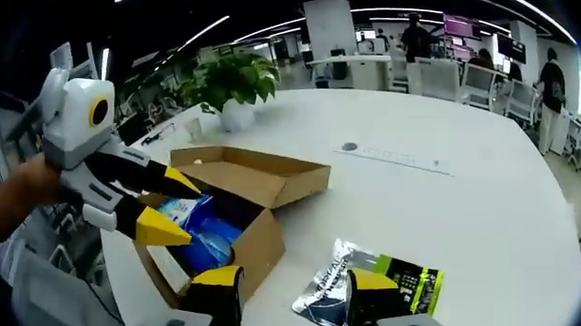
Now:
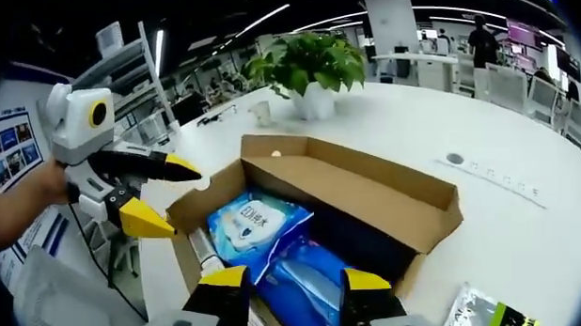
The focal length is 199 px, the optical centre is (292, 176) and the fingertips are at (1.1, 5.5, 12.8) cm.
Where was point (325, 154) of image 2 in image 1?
[236, 158]
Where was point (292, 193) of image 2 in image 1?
[204, 187]
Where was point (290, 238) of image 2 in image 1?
[198, 214]
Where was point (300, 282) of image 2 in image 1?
[204, 241]
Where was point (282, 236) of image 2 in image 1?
[192, 213]
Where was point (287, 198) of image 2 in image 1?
[201, 191]
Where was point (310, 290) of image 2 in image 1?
[211, 245]
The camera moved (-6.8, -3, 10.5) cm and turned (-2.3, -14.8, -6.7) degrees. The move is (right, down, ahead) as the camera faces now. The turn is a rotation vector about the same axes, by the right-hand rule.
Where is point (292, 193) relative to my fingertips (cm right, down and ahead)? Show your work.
Match in image 1: (204, 187)
Lens distortion: too large to triangulate
Depth: about 22.8 cm
Right of the camera = (x - centre x) * depth / focal length = (292 - 292) * 22.8 / 199 = 0.0 cm
Down from the camera = (y - centre y) * depth / focal length = (193 - 176) * 22.8 / 199 = 1.9 cm
From the fingertips = (right, down, depth) - fingertips = (0.0, 1.9, 22.8) - (1.1, 5.5, 12.8) = (-1.1, -3.6, 10.0) cm
Between the fingers? no
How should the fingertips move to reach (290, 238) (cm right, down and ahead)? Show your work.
Match in image 1: (198, 214)
Lens distortion: small
Without the rotation = (198, 214) rotated by (2.3, 14.8, 6.7) degrees = (253, 196)
Shift in y = 196 - 238 = -42 px
Pixels from centre = 196 - 176 = 20 px
Depth = (focal length * move down - pixels from centre * move ahead) / shift = (199 * (-3) - 20 * 10.5) / (-42) = (-597 - 210) / (-42) = -807 / (-42) = 19.2 cm
Right of the camera: about -0.3 cm
Down from the camera: about 6.2 cm
From the fingertips = (right, down, depth) - fingertips = (-0.3, 6.2, 19.2) - (1.1, 5.5, 12.8) = (-1.4, 0.7, 6.4) cm
Between the fingers? no
